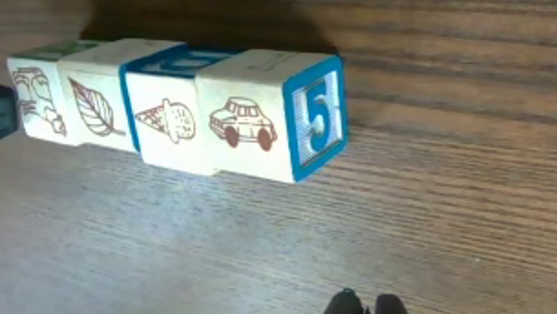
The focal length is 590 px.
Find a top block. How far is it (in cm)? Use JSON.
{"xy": [273, 114], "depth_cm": 15.4}
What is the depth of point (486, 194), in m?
0.167
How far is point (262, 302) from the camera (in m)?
0.230
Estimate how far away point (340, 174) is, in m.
0.191
